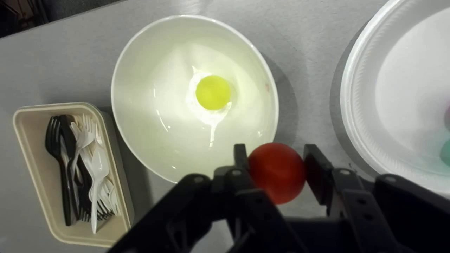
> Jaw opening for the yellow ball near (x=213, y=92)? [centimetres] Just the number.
4.0
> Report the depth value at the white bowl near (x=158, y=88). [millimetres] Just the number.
322
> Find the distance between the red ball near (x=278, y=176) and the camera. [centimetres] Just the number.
15.2
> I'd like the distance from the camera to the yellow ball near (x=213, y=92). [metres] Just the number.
0.287
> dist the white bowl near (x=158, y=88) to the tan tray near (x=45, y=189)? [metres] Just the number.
0.260
